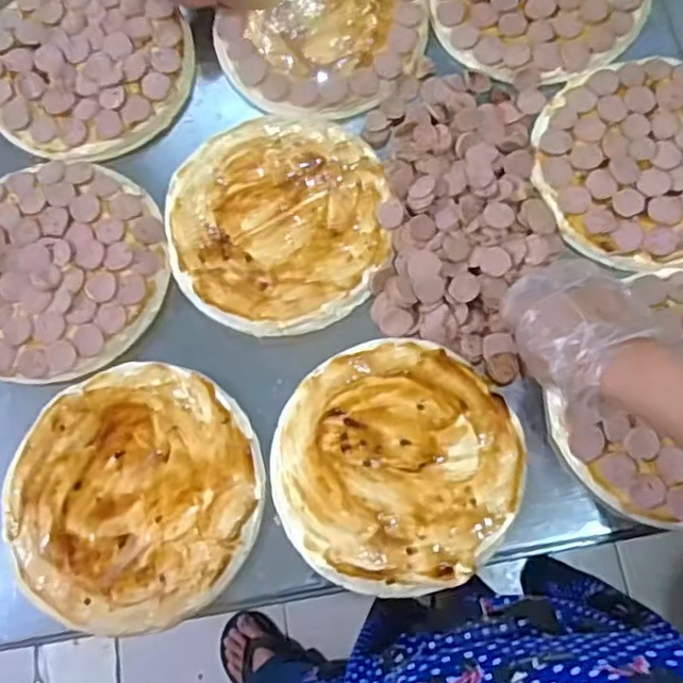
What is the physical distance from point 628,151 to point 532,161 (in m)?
0.081

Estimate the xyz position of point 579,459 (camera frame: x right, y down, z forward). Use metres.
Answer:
(0.184, 0.091, 0.554)

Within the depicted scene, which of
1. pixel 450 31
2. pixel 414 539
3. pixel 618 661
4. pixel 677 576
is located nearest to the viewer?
pixel 618 661

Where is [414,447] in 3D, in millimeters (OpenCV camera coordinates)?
(58, 84, 569)

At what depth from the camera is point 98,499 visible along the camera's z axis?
56.8cm

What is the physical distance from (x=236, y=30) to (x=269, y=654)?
1.019 meters

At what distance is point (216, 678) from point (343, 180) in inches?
39.52

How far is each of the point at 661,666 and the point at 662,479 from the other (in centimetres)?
26.1

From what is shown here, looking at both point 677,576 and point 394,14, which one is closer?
point 394,14

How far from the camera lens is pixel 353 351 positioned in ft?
1.961

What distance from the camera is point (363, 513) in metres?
0.555

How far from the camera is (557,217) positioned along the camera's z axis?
61.7cm

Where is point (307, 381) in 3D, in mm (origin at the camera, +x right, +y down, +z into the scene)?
(-28, 33, 591)

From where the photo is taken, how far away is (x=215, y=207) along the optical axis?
0.642 metres

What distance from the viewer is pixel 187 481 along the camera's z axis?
0.570 meters

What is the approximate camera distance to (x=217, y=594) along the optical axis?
0.551 metres

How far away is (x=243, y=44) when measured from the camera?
0.688 m

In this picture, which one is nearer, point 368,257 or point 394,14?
point 368,257

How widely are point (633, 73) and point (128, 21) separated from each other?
0.477 metres

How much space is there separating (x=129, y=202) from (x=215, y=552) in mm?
313

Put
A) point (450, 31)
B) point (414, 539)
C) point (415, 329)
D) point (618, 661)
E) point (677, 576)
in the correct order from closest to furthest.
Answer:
point (618, 661) < point (414, 539) < point (415, 329) < point (450, 31) < point (677, 576)

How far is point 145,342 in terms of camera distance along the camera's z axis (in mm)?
628

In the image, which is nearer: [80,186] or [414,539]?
[414,539]
